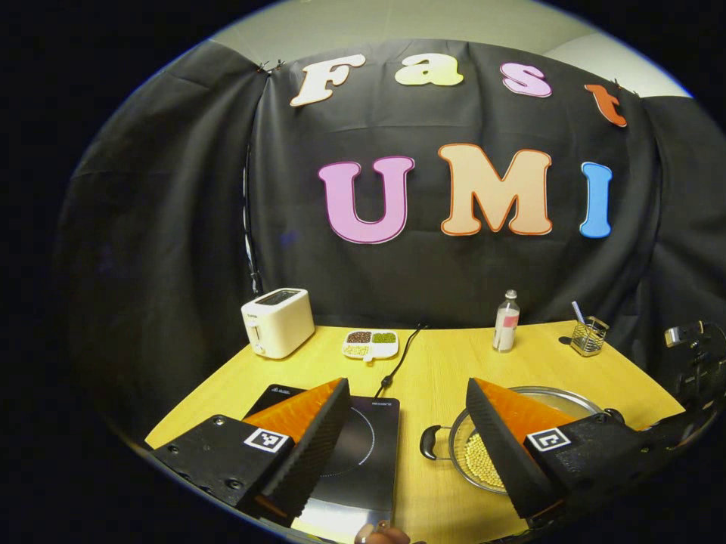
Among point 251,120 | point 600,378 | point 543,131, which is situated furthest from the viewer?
point 251,120

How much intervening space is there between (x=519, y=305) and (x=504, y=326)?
19.5 centimetres

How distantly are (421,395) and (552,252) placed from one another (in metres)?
0.586

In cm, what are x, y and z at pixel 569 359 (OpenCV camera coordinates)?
(52.2, 26.4, 41.6)

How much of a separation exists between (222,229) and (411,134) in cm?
70.5

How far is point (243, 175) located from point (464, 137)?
77.1cm

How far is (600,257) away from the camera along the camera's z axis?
0.496 meters

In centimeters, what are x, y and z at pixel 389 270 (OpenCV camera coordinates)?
(8.0, -0.7, 74.2)

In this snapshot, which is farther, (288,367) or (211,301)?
(211,301)

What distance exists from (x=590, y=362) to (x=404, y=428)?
0.523 metres

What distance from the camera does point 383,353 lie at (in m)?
0.584

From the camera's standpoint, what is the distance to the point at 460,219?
61.4 cm

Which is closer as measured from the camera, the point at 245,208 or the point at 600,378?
the point at 600,378

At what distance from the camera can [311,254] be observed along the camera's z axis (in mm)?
827

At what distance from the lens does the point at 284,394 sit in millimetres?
392

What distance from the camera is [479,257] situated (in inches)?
24.93

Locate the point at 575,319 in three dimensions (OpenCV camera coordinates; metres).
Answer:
(0.735, 0.191, 0.588)

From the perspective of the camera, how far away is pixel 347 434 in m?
0.295

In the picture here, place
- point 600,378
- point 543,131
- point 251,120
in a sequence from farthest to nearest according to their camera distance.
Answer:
point 251,120, point 543,131, point 600,378

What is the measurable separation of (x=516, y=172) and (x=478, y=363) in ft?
1.949

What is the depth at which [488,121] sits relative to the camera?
50.5 cm

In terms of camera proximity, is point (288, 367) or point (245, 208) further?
point (245, 208)

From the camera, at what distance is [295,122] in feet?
2.349
